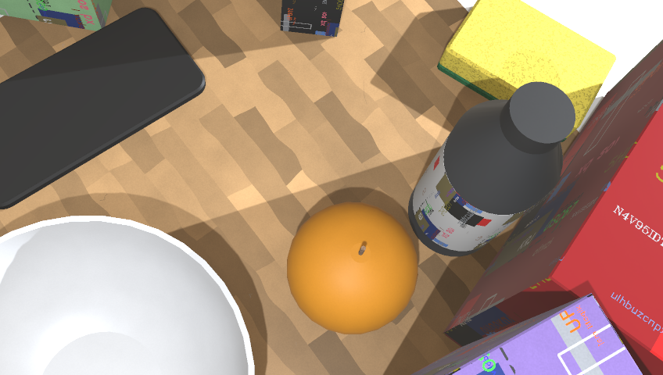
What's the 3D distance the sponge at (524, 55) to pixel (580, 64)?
3.9 centimeters
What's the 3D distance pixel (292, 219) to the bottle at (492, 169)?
15.0 centimeters
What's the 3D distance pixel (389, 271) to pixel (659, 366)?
13.9 centimeters
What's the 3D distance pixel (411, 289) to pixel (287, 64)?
18.3 centimeters
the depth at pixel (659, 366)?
27.1 centimeters
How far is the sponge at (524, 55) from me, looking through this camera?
46.5 centimeters
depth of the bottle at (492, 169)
33.3 centimeters
